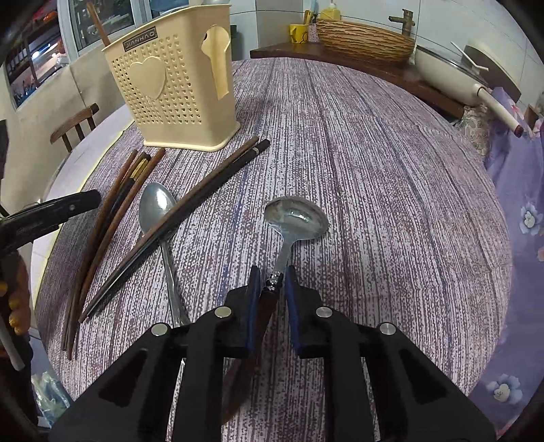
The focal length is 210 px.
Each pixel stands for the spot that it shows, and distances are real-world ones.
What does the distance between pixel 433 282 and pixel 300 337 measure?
0.125m

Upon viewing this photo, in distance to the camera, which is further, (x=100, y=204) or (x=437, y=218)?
(x=100, y=204)

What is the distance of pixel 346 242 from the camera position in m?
0.145

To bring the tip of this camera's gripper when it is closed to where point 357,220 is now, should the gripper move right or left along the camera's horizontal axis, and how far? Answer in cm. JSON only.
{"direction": "right", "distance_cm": 6.5}

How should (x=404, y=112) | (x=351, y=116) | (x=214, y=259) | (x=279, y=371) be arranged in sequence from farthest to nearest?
(x=404, y=112) > (x=351, y=116) > (x=214, y=259) > (x=279, y=371)

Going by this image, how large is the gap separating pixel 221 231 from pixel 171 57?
0.518ft

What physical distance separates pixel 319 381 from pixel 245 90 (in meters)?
0.393

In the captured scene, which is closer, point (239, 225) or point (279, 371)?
point (279, 371)

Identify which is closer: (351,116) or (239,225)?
(239,225)

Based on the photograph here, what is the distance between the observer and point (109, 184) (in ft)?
0.647

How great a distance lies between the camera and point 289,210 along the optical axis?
15.0 cm

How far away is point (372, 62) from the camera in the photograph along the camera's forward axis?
488 millimetres

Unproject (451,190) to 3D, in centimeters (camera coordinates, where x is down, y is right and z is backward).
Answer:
(-3.3, 20.4, -17.2)

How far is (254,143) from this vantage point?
205 millimetres

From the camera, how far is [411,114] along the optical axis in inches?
10.71

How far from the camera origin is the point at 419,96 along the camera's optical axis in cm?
42.5

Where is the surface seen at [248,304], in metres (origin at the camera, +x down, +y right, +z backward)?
(0.035, -0.010, -0.081)

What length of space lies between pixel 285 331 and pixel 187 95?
20.7 cm

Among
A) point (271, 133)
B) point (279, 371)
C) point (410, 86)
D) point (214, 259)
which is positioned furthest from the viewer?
point (410, 86)

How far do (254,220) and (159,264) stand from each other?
8.2 cm

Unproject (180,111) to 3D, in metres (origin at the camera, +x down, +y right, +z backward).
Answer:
(-0.109, -0.093, -0.177)

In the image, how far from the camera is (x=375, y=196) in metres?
0.168

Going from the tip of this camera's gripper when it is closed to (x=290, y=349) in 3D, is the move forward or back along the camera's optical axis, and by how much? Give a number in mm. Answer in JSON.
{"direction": "back", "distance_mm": 23}

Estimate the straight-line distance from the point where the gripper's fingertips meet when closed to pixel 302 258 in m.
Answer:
0.024

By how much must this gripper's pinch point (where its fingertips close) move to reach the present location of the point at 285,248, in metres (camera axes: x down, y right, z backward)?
(-0.017, 0.007, -0.010)

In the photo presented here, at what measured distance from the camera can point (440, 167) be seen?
0.192m

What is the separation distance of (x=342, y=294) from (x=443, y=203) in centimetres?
15.1
